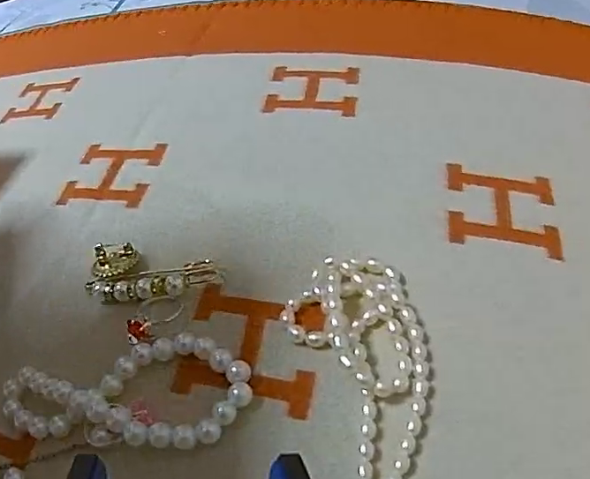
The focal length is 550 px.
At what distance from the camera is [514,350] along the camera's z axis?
0.538ft

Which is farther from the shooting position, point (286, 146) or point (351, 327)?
point (286, 146)

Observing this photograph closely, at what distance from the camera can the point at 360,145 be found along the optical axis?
23.7cm

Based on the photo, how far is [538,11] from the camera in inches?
12.64

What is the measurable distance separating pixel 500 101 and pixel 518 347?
0.14 metres

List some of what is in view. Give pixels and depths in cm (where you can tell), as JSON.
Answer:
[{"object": "pearl bracelet", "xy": [132, 400]}, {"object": "long pearl necklace", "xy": [378, 356]}, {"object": "gold pin", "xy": [150, 281], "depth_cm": 19.3}]

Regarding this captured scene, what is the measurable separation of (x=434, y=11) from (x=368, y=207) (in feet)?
0.61

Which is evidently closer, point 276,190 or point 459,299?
point 459,299

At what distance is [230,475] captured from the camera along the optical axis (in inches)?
5.73

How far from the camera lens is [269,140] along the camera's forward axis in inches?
9.67

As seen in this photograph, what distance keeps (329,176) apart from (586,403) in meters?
0.13

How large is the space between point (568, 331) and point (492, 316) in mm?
28

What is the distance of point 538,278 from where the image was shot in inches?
7.14

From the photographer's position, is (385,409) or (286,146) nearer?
(385,409)

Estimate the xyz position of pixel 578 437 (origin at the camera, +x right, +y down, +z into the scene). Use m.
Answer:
(0.090, 0.055, 0.142)

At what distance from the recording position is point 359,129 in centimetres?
24.5

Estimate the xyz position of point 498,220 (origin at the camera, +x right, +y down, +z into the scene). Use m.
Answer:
(0.080, -0.010, 0.201)

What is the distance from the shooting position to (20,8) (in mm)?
463
